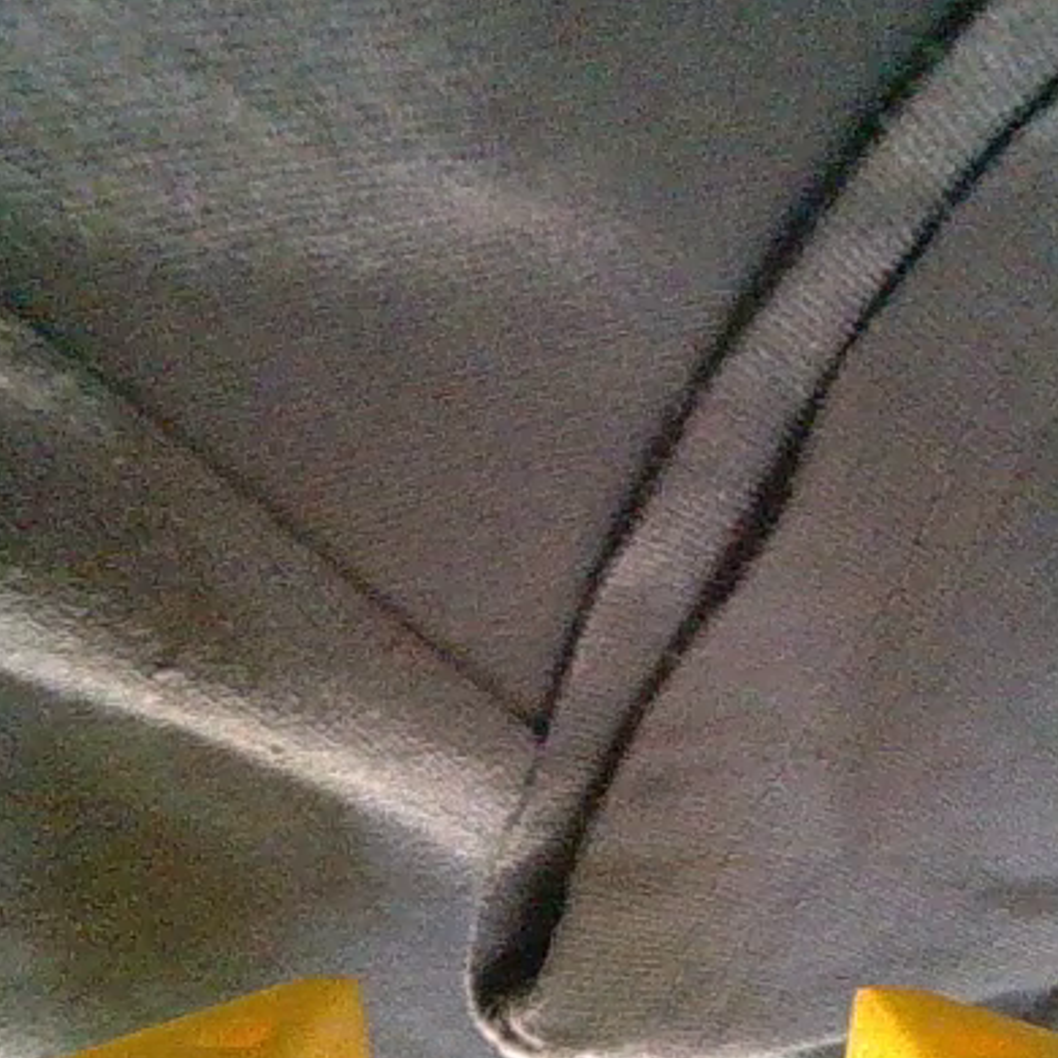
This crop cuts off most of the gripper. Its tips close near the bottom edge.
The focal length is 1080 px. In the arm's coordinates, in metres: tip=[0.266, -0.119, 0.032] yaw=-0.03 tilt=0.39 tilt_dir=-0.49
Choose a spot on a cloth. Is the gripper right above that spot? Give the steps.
Cloth: pixel (543, 977)
Spot straight below the gripper: (533, 861)
Error right in the picture ≈ -0.001 m
Error up in the picture ≈ -0.016 m
Picture right, in the arm's axes = (cos(yaw), sin(yaw)) = (cos(-0.03), sin(-0.03)) = (1.000, -0.030)
Picture up, in the arm's axes = (-sin(yaw), cos(yaw)) = (0.030, 1.000)
Move = error right × picture right + error up × picture up = -0.001 × (1.000, -0.030) + (-0.016) × (0.030, 1.000) = (-0.001, -0.016) m
New position = tip + move = (0.266, -0.119) + (-0.001, -0.016) = (0.265, -0.135) m
Length of the move = √((-0.001)² + (-0.016)²) = 0.016 m
Lined up (within 0.02 m)? 0.016 < 0.02, so yes
